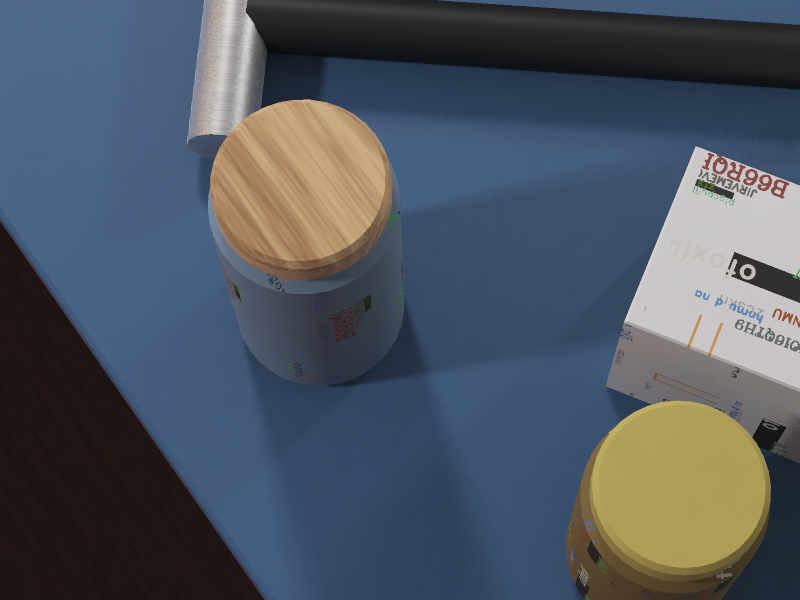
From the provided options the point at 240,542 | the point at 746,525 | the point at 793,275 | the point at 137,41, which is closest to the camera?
the point at 746,525

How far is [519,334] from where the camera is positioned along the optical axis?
80.7 cm

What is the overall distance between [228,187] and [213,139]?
13.2 cm

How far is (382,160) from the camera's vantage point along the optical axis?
0.684m

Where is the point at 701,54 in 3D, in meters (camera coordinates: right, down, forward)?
(0.116, -0.095, 0.816)

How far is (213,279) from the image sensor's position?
0.815 metres

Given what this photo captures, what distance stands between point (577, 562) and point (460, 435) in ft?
0.253

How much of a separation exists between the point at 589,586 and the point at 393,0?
242mm

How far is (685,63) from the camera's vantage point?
81.8 cm

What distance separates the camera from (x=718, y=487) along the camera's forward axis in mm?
679

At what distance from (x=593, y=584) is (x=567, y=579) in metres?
0.042

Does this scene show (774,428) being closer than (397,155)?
Yes

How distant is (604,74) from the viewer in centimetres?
82.8

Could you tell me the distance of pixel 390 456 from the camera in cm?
79.3

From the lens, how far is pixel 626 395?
0.799 m

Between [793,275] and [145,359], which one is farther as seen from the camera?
[145,359]

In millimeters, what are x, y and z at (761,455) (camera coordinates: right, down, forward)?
(117, 50, 683)
